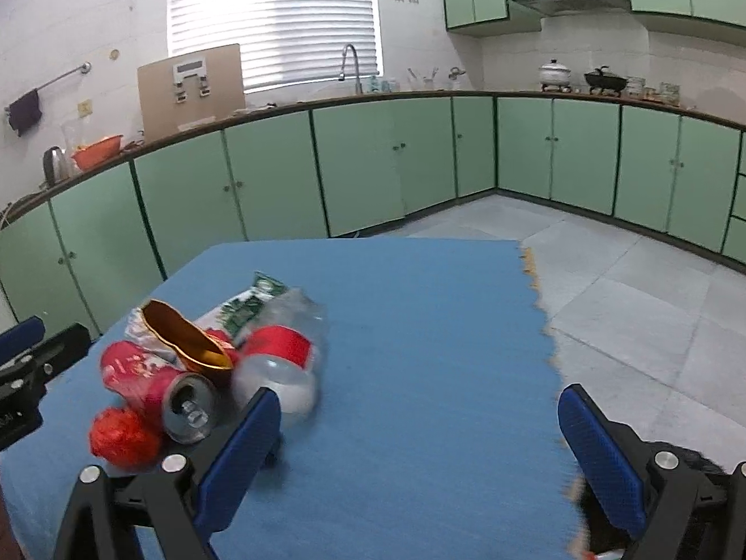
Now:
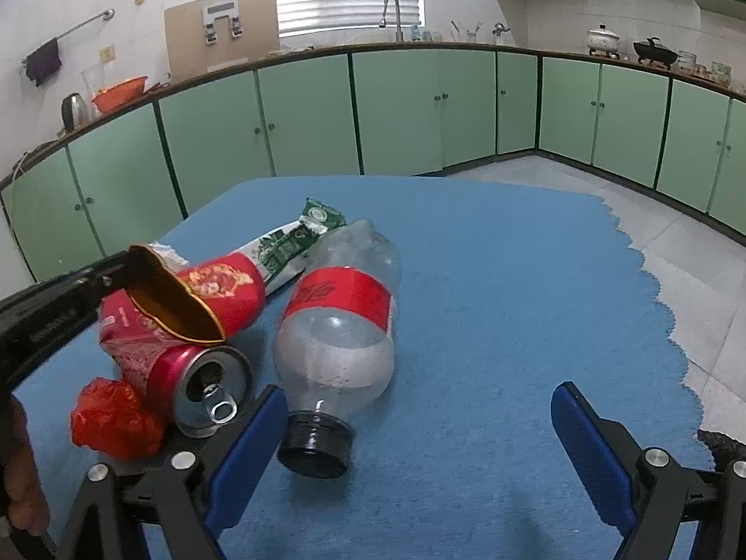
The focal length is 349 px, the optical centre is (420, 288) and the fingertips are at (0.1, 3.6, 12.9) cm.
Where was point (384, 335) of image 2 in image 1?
[307, 375]
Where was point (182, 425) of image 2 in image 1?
[171, 433]
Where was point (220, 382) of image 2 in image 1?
[193, 399]
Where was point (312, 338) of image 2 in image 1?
[257, 375]
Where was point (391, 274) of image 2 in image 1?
[319, 328]
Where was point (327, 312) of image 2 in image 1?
[266, 357]
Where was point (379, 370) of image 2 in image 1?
[302, 400]
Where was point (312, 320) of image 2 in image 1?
[256, 362]
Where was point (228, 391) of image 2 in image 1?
[200, 405]
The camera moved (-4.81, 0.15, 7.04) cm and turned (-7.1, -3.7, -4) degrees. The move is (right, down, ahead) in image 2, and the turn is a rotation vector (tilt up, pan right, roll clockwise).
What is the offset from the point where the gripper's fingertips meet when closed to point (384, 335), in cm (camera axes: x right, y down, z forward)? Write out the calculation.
Same point in image 1: (307, 375)
Lens distortion: too large to triangulate
Depth ≈ 15.5 cm
Right of the camera = (x - centre x) * depth / focal length = (384 - 420) * 15.5 / 349 = -1.6 cm
Down from the camera = (y - centre y) * depth / focal length = (335 - 288) * 15.5 / 349 = 2.1 cm
From the fingertips = (right, down, depth) - fingertips = (-1.6, 2.1, 15.5) - (0.1, 3.6, 12.9) = (-1.7, -1.5, 2.6) cm
Between the fingers? no
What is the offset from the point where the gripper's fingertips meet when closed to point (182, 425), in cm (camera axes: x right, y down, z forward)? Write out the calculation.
Same point in image 1: (171, 433)
Lens distortion: too large to triangulate
Depth ≈ 12.7 cm
Right of the camera ≈ -11.3 cm
Down from the camera ≈ 6.5 cm
From the fingertips = (right, down, depth) - fingertips = (-11.3, 6.5, 12.7) - (0.1, 3.6, 12.9) = (-11.4, 2.9, -0.2) cm
Between the fingers? no
